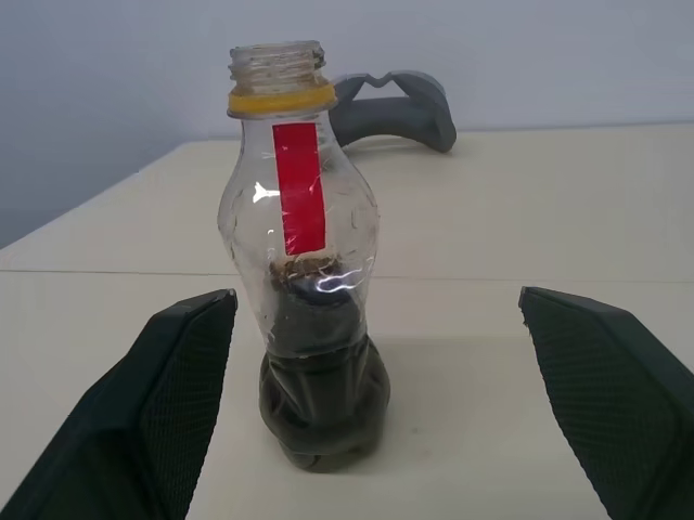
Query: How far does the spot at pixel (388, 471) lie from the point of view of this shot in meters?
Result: Roughly 0.179 m
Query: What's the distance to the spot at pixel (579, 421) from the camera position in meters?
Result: Roughly 0.078 m
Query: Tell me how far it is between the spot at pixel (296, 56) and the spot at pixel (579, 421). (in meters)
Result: Roughly 0.109 m
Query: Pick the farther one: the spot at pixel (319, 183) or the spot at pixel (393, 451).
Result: The spot at pixel (393, 451)
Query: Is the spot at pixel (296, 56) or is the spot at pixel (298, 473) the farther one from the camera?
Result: The spot at pixel (298, 473)
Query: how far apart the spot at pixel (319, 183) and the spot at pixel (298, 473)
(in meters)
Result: Roughly 0.127 m
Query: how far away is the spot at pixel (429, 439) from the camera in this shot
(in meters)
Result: Roughly 0.189 m
